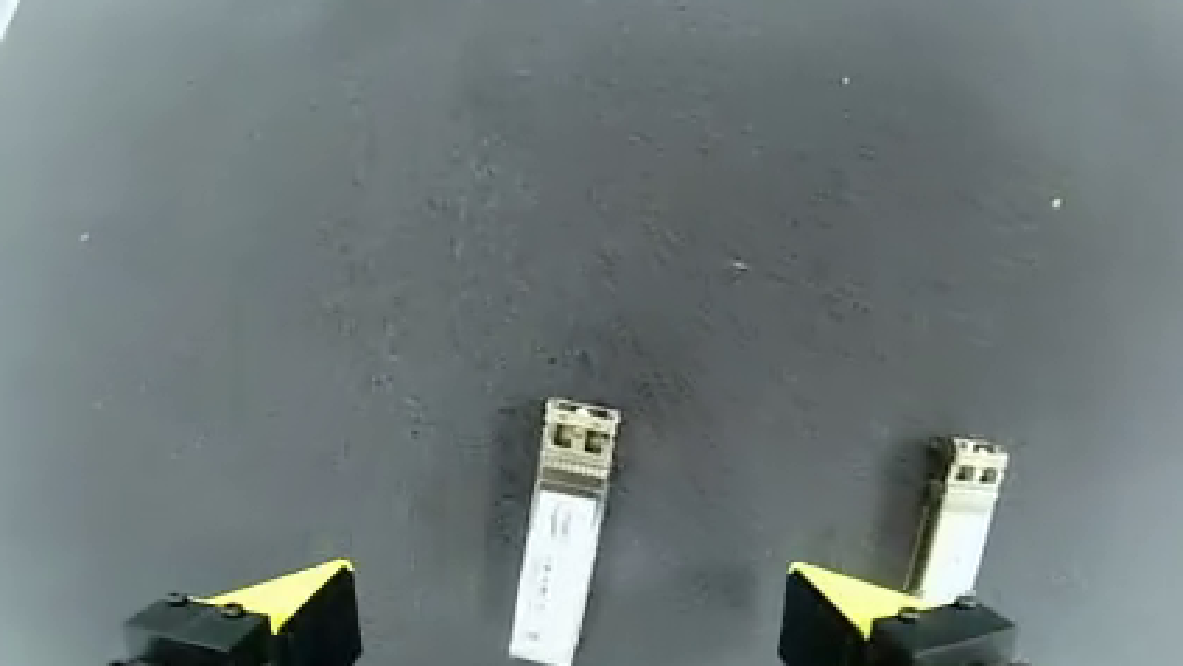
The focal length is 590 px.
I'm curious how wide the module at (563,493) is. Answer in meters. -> My estimate is 0.015 m.
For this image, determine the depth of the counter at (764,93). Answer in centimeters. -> 12.0 cm or so.
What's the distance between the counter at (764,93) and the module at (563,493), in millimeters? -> roughly 99 mm
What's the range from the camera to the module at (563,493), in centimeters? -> The depth is 11.6 cm.
